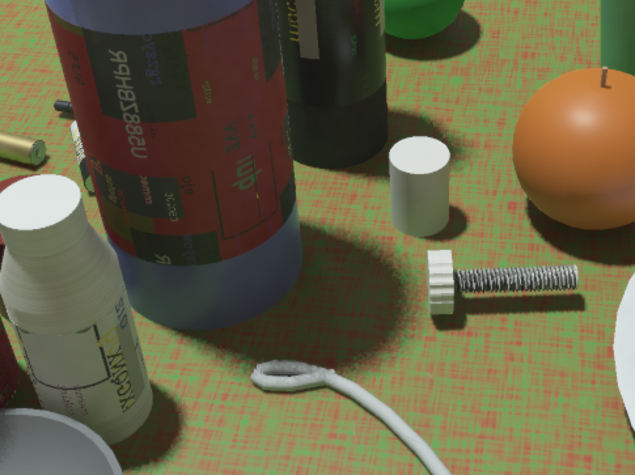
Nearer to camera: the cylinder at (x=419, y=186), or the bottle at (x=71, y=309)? the bottle
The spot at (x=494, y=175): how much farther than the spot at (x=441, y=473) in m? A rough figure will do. approx. 0.14 m
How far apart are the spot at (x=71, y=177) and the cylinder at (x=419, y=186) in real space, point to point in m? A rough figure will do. approx. 0.19 m
